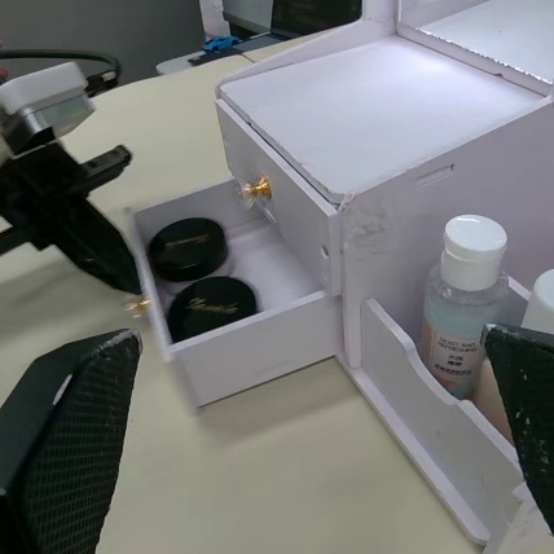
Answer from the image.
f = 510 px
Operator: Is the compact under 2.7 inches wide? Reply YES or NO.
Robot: YES
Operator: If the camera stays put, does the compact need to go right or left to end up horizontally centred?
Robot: right
